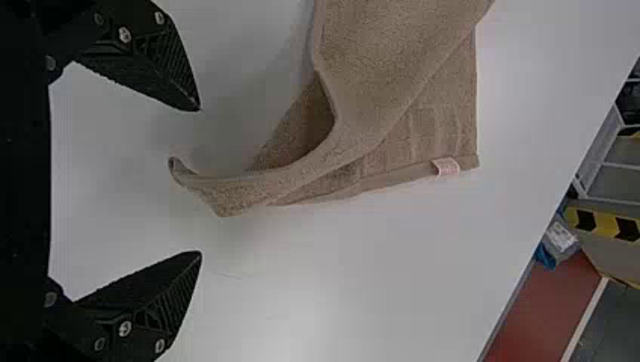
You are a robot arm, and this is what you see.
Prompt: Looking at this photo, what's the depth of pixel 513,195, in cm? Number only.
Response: 40.5

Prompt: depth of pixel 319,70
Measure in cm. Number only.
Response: 25.5

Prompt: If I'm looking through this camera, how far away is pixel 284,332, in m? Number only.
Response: 0.285

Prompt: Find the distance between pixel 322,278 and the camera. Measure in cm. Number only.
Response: 29.5

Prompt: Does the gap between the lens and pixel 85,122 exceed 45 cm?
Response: no

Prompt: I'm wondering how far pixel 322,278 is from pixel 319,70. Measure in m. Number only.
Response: 0.179

